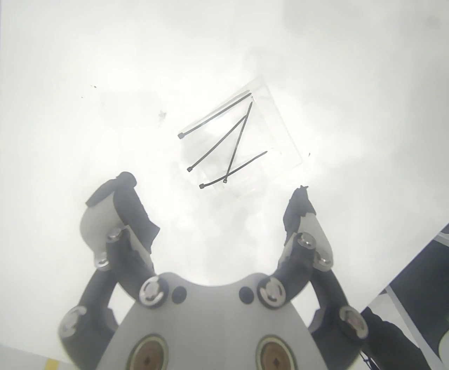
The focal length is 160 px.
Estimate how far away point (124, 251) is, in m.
0.073
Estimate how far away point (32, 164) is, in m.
0.208
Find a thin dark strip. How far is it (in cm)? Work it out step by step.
Pixel: (189, 169)
Opposite edges: (187, 171), (245, 117)
Size in the image = sqrt((245 - 187)^2 + (171 - 117)^2) = 79 px
Actual size: about 9.8 cm
Distance = focal length * actual size / size in the image = 160 * 9.8 / 79 = 19.8 cm
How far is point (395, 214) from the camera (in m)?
0.217
